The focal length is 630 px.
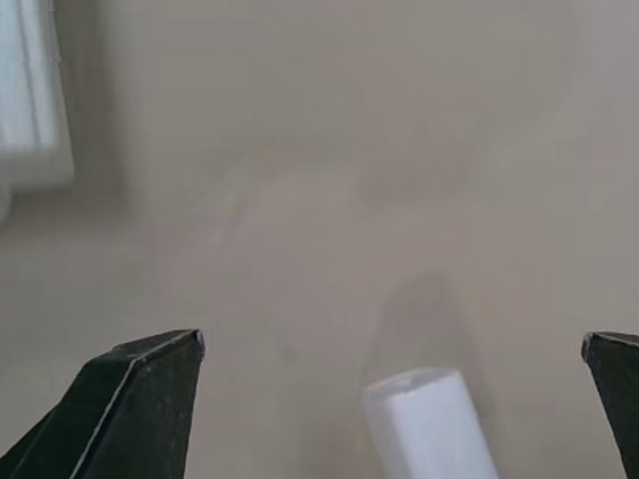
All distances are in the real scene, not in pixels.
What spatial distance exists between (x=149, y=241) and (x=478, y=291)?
10.2 centimetres

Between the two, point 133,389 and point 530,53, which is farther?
point 530,53

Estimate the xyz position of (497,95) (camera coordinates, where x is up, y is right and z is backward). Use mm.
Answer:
(49, 61, -216)

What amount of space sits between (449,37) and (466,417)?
12.6 cm

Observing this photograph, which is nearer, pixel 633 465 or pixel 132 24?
pixel 633 465

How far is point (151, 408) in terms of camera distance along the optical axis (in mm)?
77

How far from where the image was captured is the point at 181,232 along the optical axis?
18.0cm

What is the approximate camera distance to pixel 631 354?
86 millimetres

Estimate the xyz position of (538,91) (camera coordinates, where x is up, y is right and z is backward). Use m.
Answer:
(0.052, 0.077, -0.221)

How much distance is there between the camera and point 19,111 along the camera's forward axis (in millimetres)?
145

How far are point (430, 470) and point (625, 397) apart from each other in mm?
85

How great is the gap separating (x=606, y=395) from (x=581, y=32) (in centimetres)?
17.7

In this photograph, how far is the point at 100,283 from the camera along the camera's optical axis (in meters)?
0.171

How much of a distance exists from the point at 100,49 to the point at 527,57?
0.459 ft

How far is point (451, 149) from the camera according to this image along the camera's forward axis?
209 mm

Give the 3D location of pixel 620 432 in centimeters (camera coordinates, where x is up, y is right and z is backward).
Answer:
(-2.9, 4.5, -8.9)

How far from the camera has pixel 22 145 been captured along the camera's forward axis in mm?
146

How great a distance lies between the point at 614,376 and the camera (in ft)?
0.299

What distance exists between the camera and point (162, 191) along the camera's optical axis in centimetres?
18.1

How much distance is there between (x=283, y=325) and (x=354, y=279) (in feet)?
0.086
